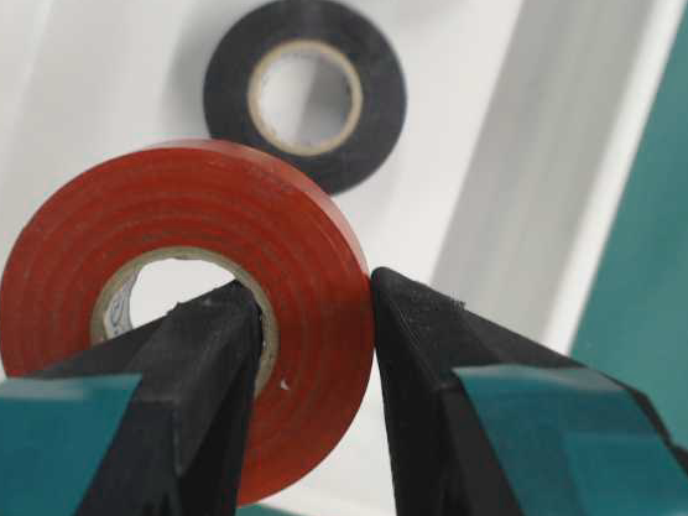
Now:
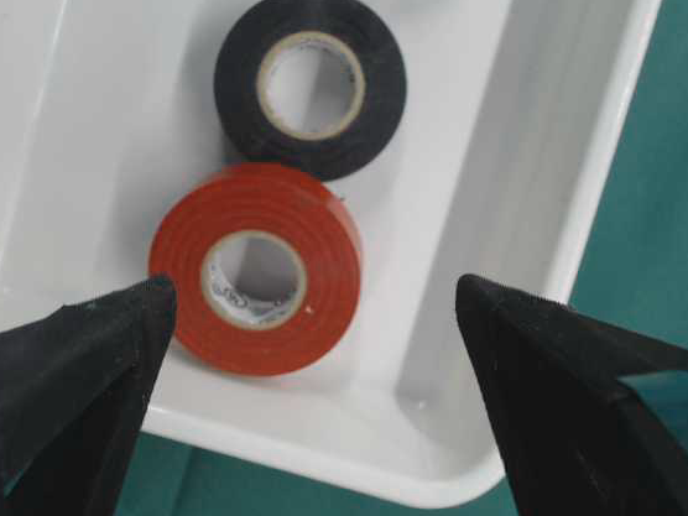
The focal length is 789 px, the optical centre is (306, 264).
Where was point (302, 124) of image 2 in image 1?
[295, 138]
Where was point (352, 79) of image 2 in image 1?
[348, 92]
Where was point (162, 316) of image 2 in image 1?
on the gripper
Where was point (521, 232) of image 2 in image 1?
[523, 256]
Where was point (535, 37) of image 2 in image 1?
[541, 52]
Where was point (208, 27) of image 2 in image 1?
[198, 33]
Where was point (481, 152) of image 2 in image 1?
[483, 171]
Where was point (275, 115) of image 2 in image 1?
[266, 128]
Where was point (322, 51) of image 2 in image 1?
[317, 61]
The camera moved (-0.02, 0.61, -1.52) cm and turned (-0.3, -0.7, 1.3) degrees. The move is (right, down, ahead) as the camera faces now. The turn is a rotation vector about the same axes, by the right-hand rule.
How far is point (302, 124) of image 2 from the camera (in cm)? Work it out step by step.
Same point in image 1: (295, 138)
Lens distortion: small
Without the rotation = (295, 138) rotated by (0.3, 0.7, -1.3) degrees = (302, 134)
Parallax in y = 134 - 124 = 10 px
Pixels from centre = 134 - 264 = -130 px
Depth = (focal length · move down - pixels from centre · move ahead) / parallax = (789 · 0.61 - (-130) · (-1.52)) / 10 = (481.29 - 197.6) / 10 = 283.69 / 10 = 28.4 cm
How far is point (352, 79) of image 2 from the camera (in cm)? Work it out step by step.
Same point in image 1: (348, 92)
Lens distortion: small
Without the rotation = (348, 92) rotated by (0.3, 0.7, -1.3) degrees = (354, 87)
Parallax in y = 87 - 79 = 8 px, too small to triangulate
Depth ≈ 28.3 cm
